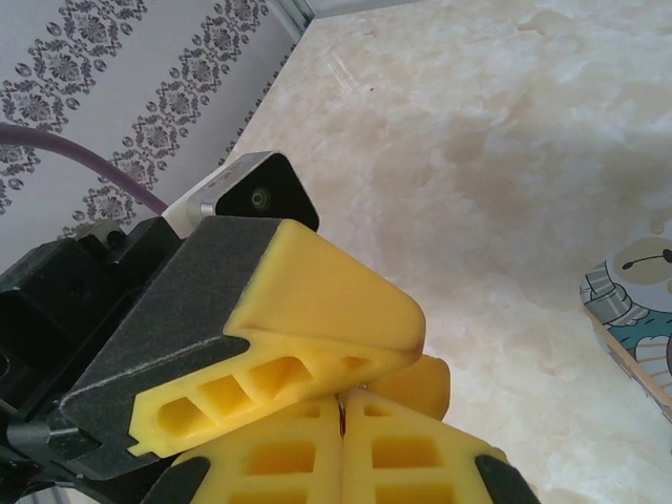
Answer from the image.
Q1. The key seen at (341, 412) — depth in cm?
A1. ~8.0 centimeters

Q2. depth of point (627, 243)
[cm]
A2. ~26.4 centimeters

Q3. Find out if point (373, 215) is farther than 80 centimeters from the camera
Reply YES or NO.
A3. NO

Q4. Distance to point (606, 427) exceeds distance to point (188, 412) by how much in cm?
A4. ~14.4 centimeters

